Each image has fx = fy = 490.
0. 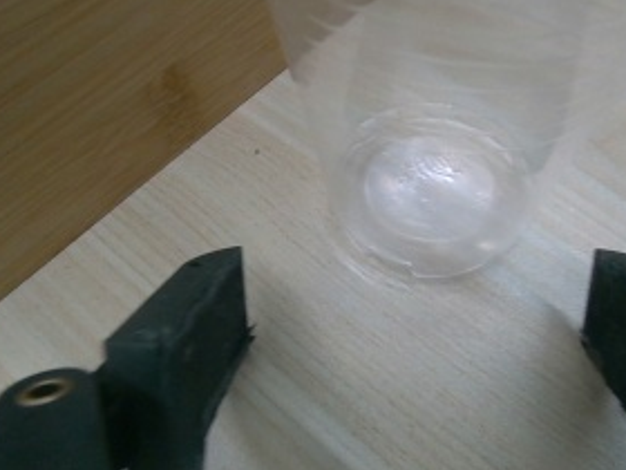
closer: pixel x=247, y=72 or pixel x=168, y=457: pixel x=168, y=457
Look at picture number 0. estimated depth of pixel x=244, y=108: 14.0 cm
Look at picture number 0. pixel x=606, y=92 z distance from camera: 12.6 cm
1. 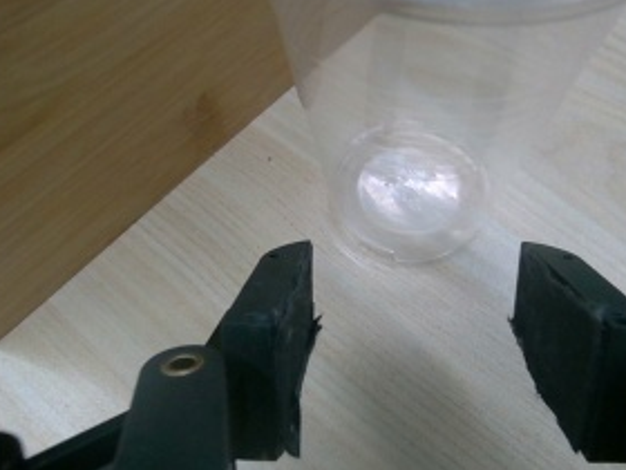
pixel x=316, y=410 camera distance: 12.4 cm
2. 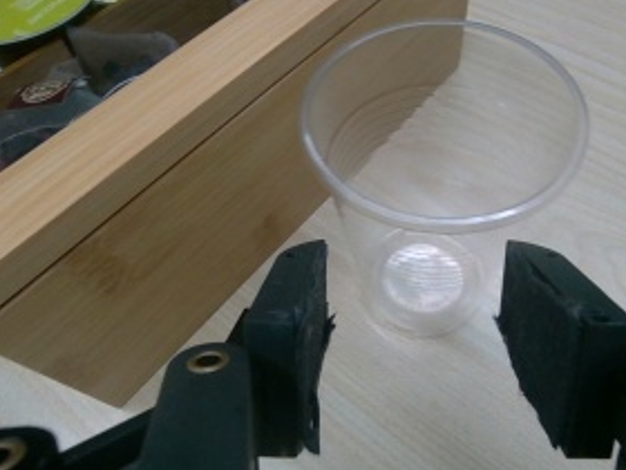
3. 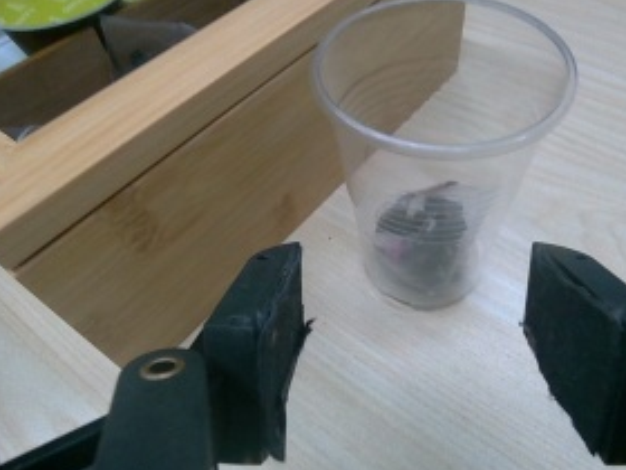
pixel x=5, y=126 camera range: 18.5 cm
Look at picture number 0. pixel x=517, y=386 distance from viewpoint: 9.5 cm
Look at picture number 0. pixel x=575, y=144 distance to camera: 12.1 cm
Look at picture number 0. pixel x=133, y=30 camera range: 10.4 cm
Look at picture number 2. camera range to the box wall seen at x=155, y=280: 16.4 cm
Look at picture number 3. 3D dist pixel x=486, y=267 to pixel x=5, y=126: 18.7 cm
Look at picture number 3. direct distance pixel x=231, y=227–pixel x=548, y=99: 11.5 cm
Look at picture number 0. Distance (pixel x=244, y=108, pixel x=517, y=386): 10.1 cm
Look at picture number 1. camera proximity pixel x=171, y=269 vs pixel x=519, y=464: pixel x=519, y=464
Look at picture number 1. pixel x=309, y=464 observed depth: 11.9 cm
